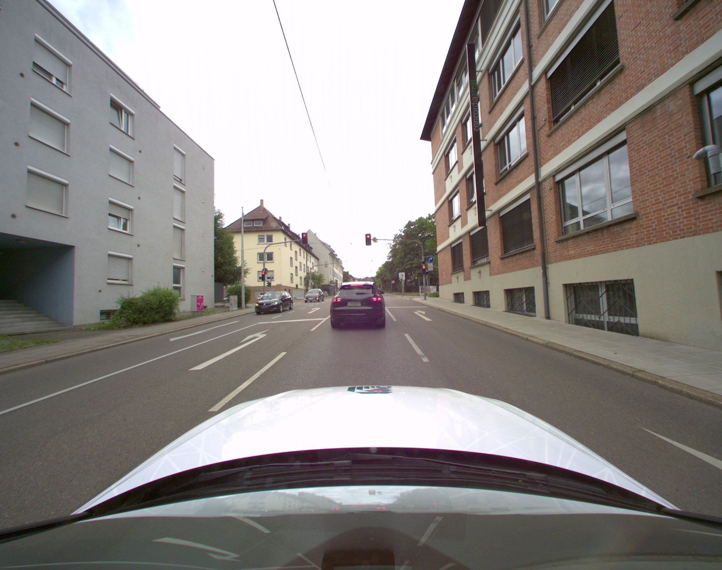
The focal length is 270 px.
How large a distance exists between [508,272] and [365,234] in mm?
13976

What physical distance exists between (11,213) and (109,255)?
396 centimetres

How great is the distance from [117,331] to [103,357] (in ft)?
17.0

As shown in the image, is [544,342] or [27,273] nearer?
[544,342]

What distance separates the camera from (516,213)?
38.8 ft

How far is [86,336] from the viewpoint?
33.0 feet

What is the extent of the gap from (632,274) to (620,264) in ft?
1.38

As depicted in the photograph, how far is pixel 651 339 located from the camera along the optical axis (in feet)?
19.9

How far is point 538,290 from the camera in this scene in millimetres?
10281

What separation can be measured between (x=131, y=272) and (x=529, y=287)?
2001 centimetres

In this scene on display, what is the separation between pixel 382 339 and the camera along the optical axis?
7556 millimetres

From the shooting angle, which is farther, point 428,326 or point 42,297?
point 42,297

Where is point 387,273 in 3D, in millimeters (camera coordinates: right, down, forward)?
(5425, -2461, 67419)

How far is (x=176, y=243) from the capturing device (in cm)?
1876

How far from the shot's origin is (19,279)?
12.0 metres

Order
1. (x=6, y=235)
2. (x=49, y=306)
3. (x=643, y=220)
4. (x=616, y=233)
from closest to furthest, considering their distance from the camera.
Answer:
(x=643, y=220)
(x=616, y=233)
(x=6, y=235)
(x=49, y=306)

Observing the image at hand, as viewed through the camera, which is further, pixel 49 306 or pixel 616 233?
pixel 49 306

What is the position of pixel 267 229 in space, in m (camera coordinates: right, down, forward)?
(-15.48, -8.36, 42.57)

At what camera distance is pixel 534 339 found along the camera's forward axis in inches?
272

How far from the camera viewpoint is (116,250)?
14012mm

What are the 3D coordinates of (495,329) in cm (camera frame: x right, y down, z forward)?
(429, 150, 898)

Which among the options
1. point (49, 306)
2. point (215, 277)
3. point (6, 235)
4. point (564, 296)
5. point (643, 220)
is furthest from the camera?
point (215, 277)

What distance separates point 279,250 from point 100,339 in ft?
112
